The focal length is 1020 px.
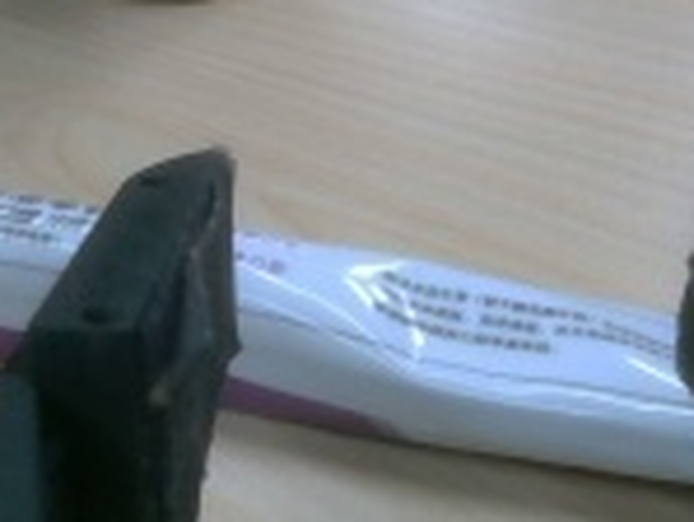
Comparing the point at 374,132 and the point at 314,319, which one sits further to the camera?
the point at 374,132

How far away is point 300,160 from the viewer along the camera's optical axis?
0.25m

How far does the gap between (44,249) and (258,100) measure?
0.11 m

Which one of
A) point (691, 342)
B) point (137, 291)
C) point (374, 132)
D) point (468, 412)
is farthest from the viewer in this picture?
point (374, 132)

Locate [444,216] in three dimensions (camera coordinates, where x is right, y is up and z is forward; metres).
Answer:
(0.022, 0.010, 0.230)

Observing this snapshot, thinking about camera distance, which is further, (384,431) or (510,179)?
(510,179)

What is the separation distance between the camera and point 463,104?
0.881ft

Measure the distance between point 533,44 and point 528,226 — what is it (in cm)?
9.0

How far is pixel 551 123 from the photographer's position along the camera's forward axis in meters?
0.26

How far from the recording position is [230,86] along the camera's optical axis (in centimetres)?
28.4

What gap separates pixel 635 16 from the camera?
11.98 inches

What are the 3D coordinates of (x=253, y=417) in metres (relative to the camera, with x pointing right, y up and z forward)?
(-0.017, -0.028, 0.186)

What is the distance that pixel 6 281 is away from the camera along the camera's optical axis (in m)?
0.18

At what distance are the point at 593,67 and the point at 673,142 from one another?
4.2 cm

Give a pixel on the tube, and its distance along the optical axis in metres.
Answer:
(412, 337), 0.168 metres

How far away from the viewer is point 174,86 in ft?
0.94

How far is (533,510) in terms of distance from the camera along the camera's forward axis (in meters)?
0.17

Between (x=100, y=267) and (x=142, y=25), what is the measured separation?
255 millimetres
